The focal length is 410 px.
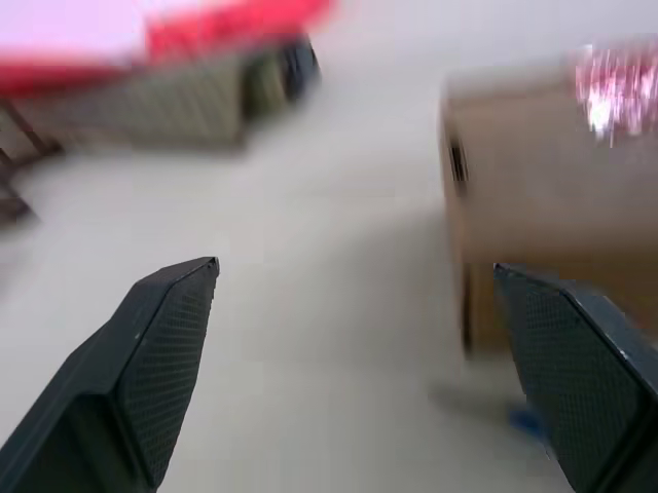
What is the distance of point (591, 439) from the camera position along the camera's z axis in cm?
6.5

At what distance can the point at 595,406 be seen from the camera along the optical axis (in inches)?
2.51

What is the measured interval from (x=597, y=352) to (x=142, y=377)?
2.80 inches

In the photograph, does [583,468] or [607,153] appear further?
[607,153]

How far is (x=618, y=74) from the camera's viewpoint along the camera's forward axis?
14.1 cm

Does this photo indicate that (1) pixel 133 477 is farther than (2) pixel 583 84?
No

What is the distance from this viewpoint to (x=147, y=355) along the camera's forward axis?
0.06m

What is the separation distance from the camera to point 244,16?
485 mm

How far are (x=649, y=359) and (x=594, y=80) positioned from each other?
12.2cm

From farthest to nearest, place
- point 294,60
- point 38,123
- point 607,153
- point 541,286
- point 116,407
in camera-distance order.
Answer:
1. point 38,123
2. point 294,60
3. point 607,153
4. point 541,286
5. point 116,407

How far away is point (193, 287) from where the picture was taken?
85mm

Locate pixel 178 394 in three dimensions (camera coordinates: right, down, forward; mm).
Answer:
(-27, 27, 75)

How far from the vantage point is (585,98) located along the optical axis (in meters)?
0.14

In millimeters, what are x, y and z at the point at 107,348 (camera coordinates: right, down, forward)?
(-33, 15, 61)

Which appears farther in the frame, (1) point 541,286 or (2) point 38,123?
(2) point 38,123

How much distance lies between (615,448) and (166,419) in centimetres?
7.2

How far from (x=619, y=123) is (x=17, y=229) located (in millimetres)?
411

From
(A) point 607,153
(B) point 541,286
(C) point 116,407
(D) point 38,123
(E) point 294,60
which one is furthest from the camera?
(D) point 38,123

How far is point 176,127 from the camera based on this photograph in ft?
1.15

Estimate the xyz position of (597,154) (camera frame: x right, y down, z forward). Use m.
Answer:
(0.080, -0.028, 0.117)

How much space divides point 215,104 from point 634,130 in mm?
283

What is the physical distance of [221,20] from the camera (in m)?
0.52
